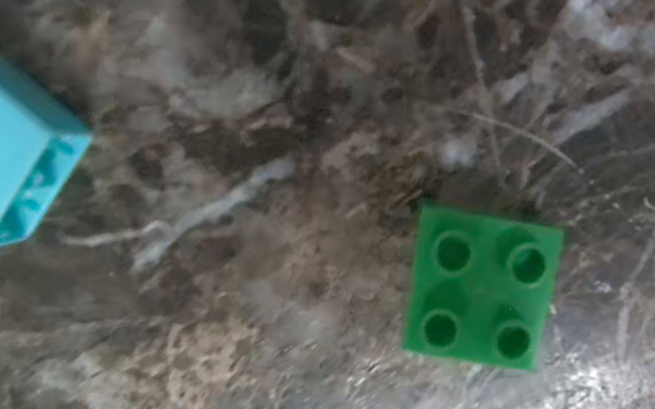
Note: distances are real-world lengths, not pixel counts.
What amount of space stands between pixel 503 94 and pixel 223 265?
3.18 inches

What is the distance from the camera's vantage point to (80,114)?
0.135m

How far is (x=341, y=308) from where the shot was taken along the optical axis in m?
0.130

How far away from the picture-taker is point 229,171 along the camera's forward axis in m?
0.131

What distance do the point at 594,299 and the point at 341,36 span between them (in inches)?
3.48

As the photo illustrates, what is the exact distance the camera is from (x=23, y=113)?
12.0cm

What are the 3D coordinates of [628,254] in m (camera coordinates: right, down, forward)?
(0.078, 0.012, 0.116)

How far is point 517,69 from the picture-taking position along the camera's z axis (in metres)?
0.117

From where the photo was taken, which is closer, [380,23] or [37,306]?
[380,23]

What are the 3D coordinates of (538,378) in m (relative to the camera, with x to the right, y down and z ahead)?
(0.058, 0.044, 0.124)

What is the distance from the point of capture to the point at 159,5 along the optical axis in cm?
12.9

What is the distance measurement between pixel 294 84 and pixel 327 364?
0.067 m

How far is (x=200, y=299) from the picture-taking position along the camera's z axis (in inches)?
5.36

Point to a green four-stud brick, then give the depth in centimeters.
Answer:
(483, 289), 10.4 centimeters

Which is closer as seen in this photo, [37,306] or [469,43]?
[469,43]

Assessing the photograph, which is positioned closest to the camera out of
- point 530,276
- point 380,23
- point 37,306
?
point 530,276

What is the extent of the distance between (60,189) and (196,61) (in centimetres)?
4.6

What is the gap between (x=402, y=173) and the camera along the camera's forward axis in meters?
0.124
